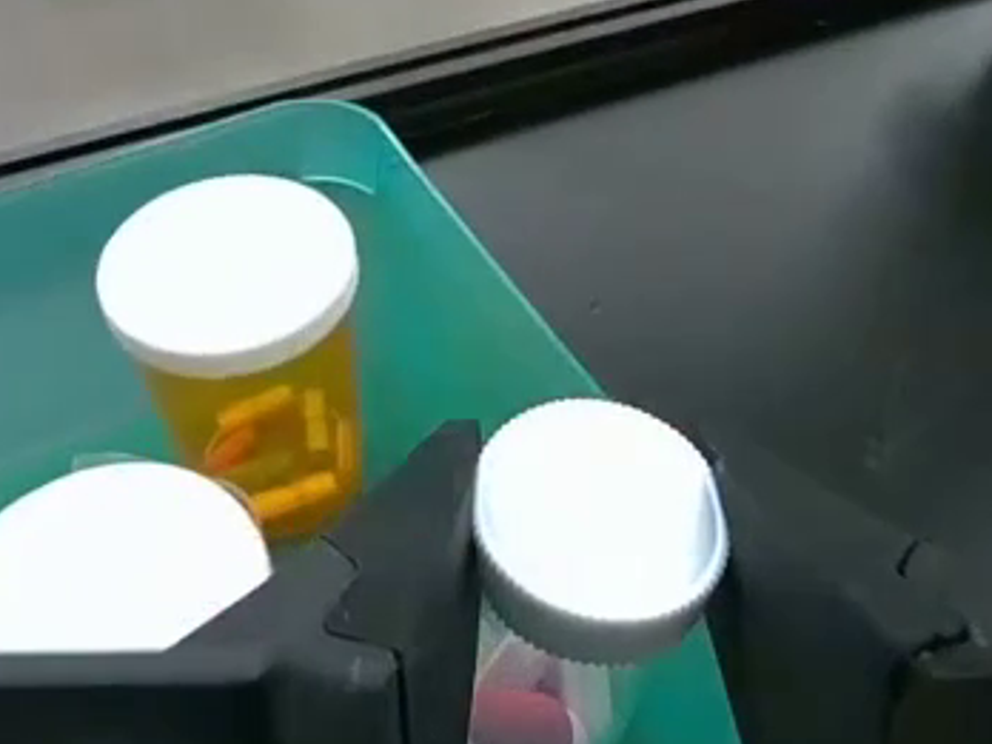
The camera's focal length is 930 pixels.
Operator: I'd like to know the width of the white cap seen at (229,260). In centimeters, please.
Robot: The white cap seen at (229,260): about 4.4cm.
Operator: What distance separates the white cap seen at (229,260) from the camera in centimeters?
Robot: I'd say 16.2cm.
